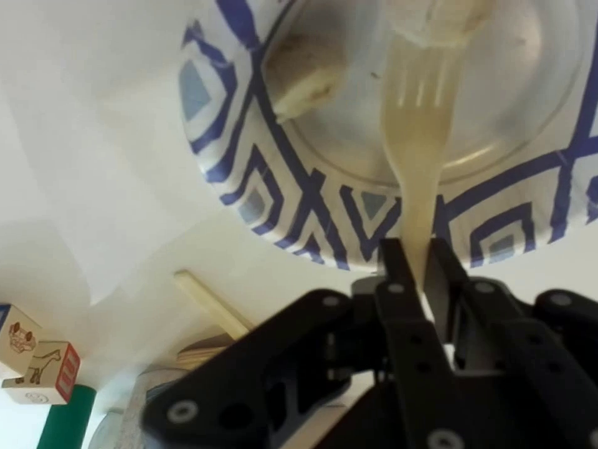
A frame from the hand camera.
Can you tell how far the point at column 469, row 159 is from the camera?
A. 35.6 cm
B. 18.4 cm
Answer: B.
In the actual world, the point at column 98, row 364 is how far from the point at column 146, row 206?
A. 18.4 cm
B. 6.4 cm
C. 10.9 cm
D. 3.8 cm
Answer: A.
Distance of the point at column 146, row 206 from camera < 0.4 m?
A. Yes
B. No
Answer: A.
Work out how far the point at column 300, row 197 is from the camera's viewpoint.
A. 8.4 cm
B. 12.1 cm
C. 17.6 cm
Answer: C.
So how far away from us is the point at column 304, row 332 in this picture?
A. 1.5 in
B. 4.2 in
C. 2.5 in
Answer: B.
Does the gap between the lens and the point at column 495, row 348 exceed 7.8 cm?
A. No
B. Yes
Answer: B.
